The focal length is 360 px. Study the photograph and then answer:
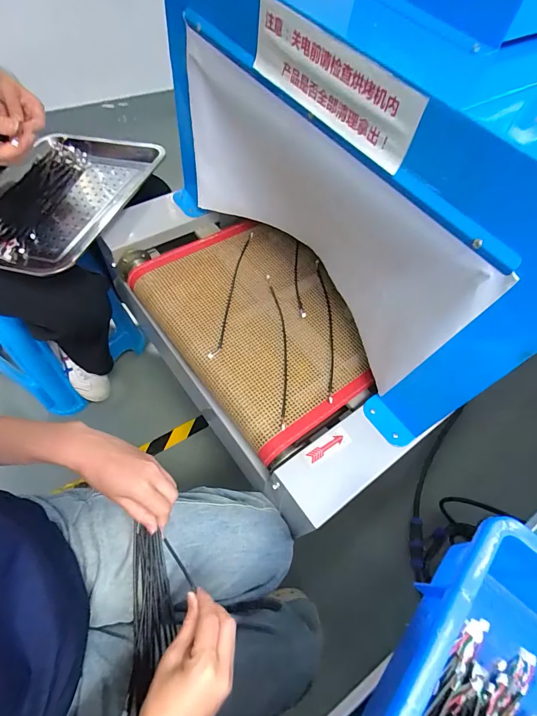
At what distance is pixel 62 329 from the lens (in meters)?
0.67

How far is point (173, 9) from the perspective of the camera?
0.51 meters

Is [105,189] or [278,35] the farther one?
[105,189]

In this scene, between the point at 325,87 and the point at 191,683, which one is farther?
the point at 325,87

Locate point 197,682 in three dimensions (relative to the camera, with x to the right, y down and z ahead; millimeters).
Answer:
(-56, 256, 270)

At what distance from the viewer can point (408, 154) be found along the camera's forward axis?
324 mm

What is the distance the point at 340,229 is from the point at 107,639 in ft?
1.95

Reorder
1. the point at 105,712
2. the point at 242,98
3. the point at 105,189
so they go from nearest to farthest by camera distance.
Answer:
the point at 105,712 < the point at 242,98 < the point at 105,189

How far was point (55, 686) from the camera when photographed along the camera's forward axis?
34.3cm

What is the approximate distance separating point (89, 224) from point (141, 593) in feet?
1.92

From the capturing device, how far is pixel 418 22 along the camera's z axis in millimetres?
375

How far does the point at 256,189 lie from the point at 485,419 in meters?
0.96

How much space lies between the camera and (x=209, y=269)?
63.3 cm

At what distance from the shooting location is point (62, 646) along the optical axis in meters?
0.35

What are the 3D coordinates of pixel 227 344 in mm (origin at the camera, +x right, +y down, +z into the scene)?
(-63, -20, 555)

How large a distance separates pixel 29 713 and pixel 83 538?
6.49 inches

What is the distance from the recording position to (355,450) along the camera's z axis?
472 millimetres

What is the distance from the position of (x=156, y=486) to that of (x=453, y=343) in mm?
337

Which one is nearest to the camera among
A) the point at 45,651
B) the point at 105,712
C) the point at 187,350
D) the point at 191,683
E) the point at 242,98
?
the point at 191,683

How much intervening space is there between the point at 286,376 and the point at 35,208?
558 mm

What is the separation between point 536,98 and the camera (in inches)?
16.97

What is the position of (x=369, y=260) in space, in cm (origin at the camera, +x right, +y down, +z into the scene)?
(12.6, -12.0, 45.5)

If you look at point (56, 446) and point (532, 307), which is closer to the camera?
point (532, 307)
